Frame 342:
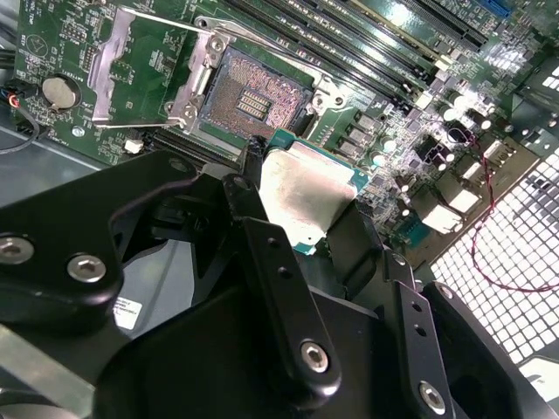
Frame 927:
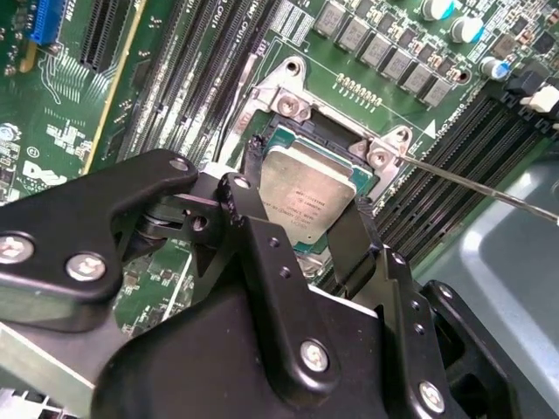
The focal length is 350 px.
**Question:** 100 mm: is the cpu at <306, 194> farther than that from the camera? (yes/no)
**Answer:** Yes

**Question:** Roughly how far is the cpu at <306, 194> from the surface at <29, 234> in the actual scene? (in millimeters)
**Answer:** Roughly 101 mm

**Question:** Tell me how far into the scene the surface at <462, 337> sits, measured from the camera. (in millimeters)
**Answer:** Roughly 100 mm

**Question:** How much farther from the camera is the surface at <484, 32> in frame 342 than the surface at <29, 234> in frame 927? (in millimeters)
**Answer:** 138 mm

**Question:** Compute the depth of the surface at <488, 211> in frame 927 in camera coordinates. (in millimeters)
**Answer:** Roughly 173 mm

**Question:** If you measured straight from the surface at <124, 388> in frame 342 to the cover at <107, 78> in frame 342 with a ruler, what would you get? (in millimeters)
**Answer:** Roughly 155 mm

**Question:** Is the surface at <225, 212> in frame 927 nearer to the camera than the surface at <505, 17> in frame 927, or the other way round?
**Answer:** The surface at <225, 212> in frame 927

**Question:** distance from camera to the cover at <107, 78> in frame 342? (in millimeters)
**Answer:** Roughly 165 mm

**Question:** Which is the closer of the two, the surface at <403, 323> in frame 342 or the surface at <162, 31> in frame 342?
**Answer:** The surface at <403, 323> in frame 342

